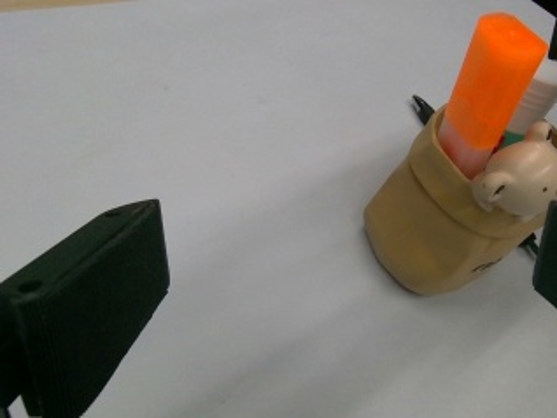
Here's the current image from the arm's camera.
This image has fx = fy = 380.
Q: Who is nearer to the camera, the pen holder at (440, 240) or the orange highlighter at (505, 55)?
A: the orange highlighter
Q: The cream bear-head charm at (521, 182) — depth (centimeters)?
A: 12.7cm
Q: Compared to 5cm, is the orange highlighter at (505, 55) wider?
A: no
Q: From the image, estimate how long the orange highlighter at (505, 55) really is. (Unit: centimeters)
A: 5.2cm
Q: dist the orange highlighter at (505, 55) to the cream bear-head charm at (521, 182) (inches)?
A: 1.6in
